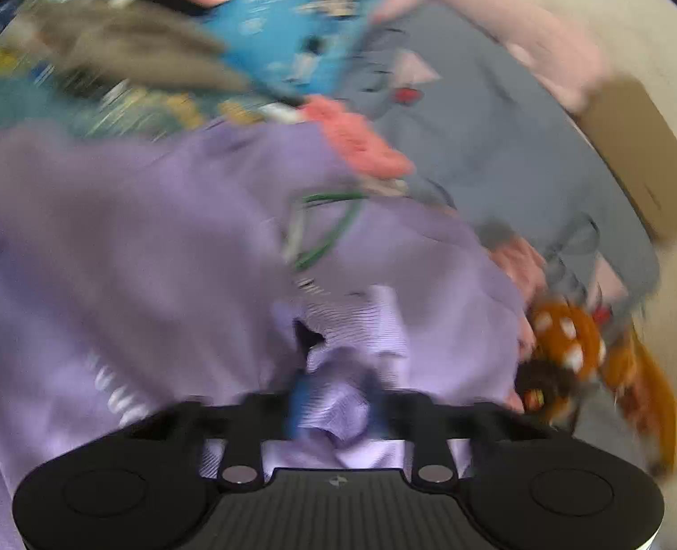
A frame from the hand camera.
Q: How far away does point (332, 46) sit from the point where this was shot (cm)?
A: Roughly 55.7 cm from the viewpoint.
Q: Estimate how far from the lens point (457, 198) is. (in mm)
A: Depth: 606 mm.
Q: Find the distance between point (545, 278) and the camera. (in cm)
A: Close to 54.0 cm.
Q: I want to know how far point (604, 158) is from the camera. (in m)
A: I'd say 0.530 m.
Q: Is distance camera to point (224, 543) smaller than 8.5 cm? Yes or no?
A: yes
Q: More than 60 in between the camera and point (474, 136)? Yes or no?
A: no
